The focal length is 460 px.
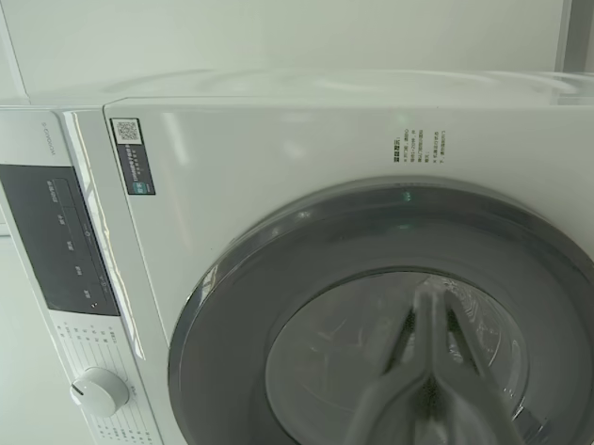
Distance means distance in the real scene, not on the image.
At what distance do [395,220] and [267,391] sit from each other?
0.260 meters

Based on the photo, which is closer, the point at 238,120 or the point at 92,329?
the point at 238,120

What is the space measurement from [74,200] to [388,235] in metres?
0.272

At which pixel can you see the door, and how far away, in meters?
(227,321), 0.445 meters

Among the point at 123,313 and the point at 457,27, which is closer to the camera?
the point at 123,313

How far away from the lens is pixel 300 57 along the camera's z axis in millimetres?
1034

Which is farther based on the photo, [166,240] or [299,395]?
[299,395]

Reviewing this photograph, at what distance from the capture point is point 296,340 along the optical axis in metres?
0.498

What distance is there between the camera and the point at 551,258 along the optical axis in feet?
1.237

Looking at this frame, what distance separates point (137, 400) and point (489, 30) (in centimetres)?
94.1

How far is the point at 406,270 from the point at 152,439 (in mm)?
361

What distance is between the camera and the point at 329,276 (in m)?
0.440

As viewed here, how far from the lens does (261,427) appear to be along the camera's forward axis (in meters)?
0.518

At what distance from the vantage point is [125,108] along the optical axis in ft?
1.390

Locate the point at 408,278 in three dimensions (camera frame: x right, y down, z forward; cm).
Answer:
(10.8, 5.4, 44.8)

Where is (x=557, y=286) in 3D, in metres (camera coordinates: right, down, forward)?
(0.244, 0.056, 0.393)

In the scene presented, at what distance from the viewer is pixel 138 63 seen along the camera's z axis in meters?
1.068

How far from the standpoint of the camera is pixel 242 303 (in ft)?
1.441
